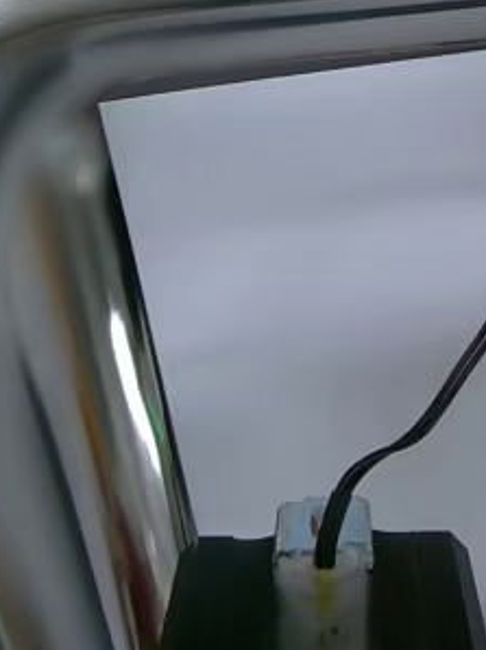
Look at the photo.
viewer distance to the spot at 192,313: 12.9 centimetres
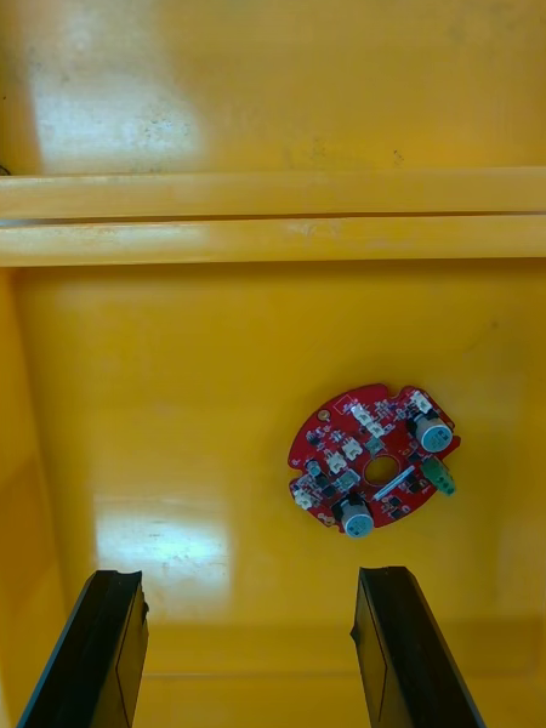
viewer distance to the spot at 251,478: 27.0 centimetres
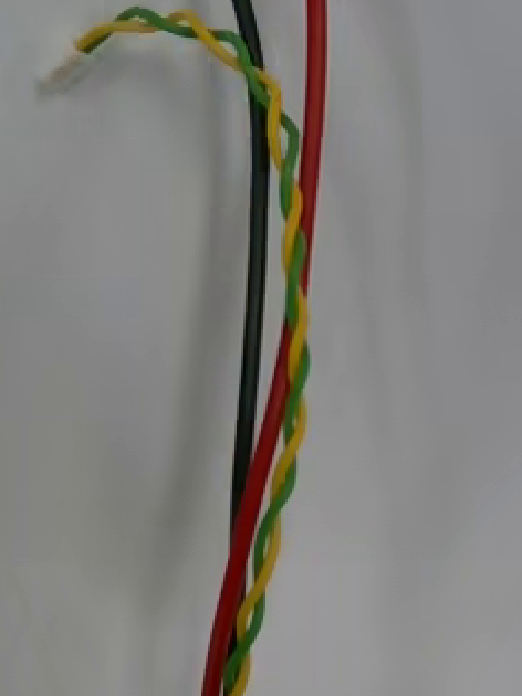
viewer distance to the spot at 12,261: 11.0 centimetres
